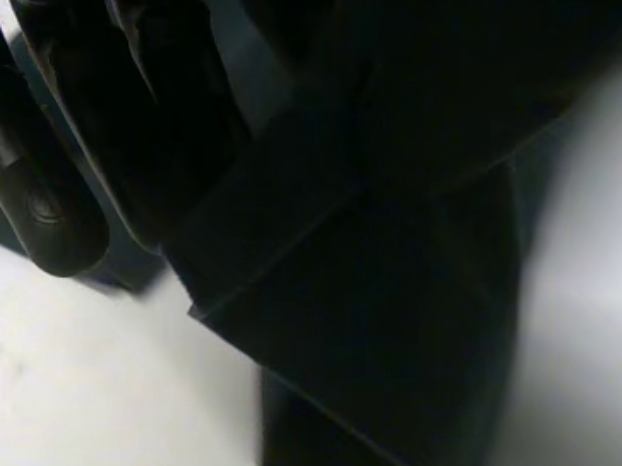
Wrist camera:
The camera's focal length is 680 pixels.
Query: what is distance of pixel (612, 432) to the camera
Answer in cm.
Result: Around 19.1 centimeters.
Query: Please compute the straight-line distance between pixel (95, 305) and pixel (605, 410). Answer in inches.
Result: roughly 8.2 inches
